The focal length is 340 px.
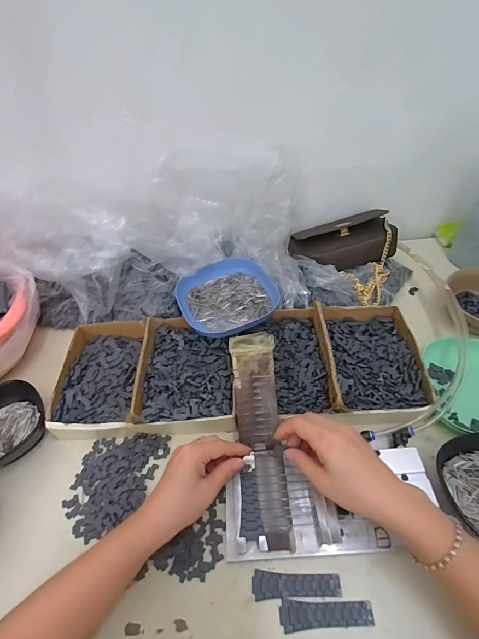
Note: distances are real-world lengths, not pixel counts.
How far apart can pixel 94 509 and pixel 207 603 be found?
0.158 m

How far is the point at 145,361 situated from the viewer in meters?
0.459

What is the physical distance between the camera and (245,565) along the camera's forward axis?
13.89 inches

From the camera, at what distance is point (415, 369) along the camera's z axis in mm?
448

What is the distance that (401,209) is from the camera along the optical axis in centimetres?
64.0

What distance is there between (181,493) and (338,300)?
1.192ft

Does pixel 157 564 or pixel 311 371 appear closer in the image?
pixel 157 564

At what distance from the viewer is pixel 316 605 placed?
328 mm

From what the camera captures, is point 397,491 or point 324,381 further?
point 324,381

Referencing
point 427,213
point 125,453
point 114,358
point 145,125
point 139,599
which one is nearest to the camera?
point 139,599

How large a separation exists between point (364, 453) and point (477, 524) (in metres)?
0.147

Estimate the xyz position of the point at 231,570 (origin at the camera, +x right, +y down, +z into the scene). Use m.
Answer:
(-0.008, 0.257, 0.351)

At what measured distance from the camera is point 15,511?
402 mm

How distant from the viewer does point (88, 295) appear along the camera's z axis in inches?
22.47

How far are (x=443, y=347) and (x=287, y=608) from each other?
0.369 meters

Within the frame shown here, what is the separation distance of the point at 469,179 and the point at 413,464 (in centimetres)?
49.1

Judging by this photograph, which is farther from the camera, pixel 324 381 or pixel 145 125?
pixel 145 125

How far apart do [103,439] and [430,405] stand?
409mm

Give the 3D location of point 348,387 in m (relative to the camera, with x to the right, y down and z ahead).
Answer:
(0.139, 0.087, 0.440)

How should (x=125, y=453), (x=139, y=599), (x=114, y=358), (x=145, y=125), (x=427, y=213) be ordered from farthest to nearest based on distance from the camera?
(x=145, y=125)
(x=427, y=213)
(x=114, y=358)
(x=125, y=453)
(x=139, y=599)

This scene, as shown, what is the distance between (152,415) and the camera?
423 mm

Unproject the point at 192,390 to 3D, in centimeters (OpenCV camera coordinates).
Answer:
(-6.1, 9.2, 44.5)

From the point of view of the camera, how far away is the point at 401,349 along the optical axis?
470 millimetres
